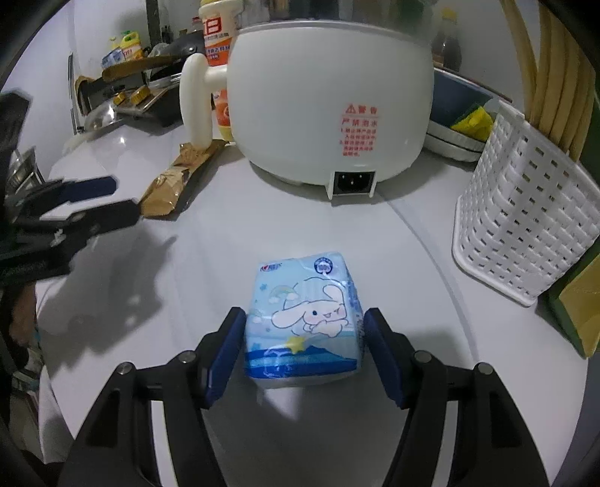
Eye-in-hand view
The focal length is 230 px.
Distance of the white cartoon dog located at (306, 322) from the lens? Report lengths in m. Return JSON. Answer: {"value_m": 0.104}
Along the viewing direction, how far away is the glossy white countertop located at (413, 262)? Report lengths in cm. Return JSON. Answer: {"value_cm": 14.8}
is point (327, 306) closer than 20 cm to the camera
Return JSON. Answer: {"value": true}
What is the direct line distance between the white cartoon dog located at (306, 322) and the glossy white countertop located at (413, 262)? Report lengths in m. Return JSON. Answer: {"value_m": 0.090}
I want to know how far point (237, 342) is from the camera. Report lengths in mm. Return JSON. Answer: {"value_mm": 98}
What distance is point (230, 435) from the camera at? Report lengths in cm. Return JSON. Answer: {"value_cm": 8.4}
